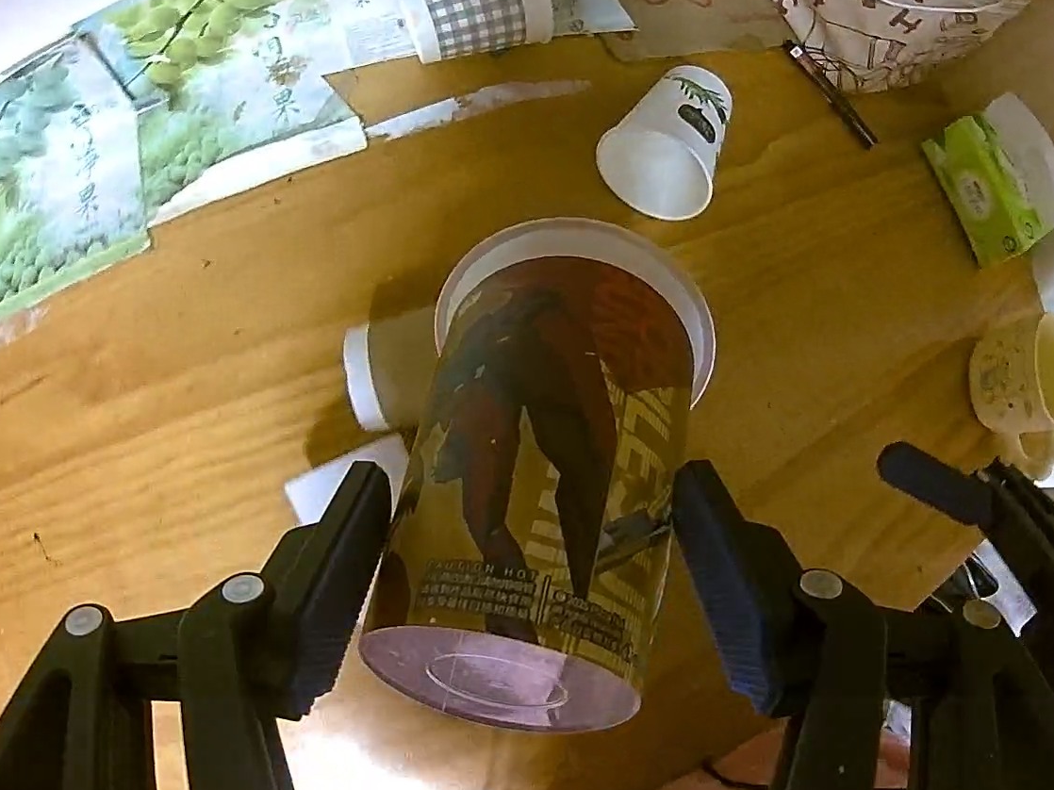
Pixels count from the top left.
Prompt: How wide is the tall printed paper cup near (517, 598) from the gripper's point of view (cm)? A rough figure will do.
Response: 5

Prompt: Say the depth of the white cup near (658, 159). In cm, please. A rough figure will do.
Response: 32

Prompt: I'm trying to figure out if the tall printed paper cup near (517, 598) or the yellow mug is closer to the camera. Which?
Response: tall printed paper cup

